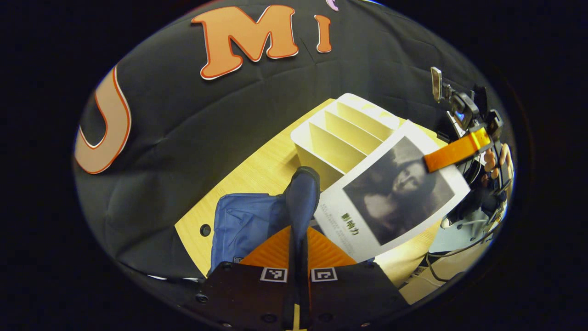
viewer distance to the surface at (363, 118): 43 cm.
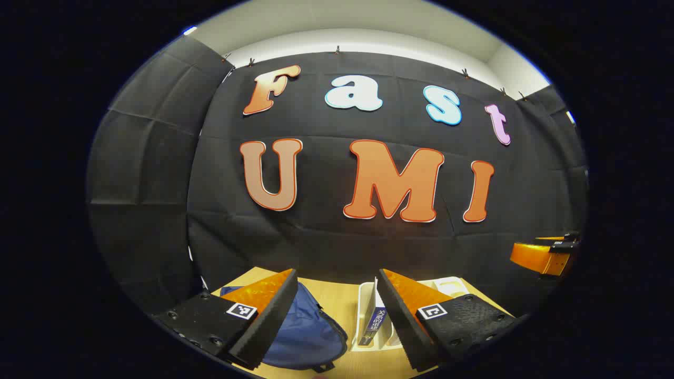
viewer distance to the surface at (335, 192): 61 cm.
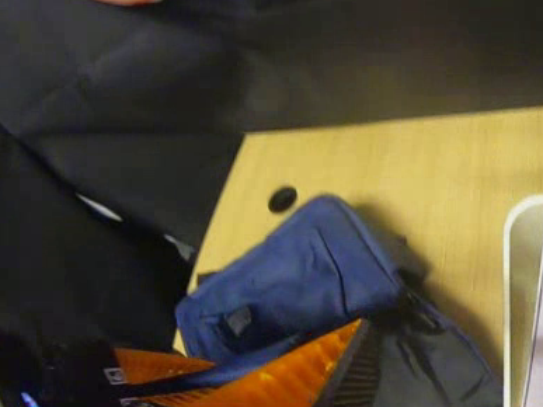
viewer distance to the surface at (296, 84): 55 cm.
